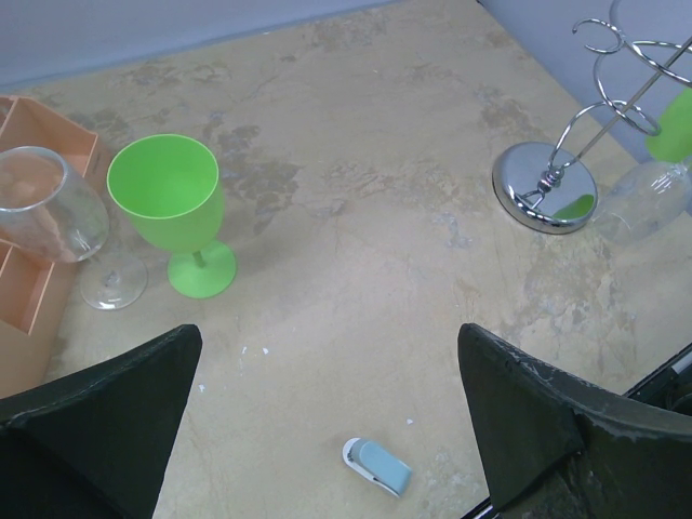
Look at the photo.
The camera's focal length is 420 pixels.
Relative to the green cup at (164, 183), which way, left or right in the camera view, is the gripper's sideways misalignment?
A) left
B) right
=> B)
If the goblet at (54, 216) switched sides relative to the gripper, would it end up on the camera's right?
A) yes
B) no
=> A)
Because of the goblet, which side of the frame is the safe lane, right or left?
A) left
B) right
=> B)
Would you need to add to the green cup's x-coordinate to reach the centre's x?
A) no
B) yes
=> B)
